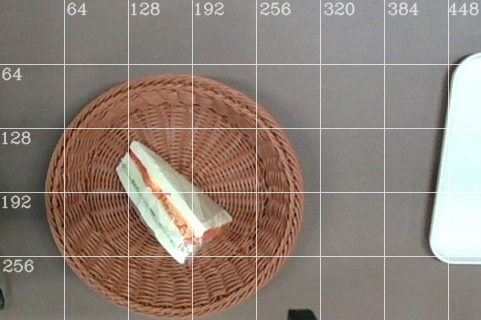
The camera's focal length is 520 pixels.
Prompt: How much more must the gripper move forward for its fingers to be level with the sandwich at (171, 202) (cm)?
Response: 37.3 centimetres.

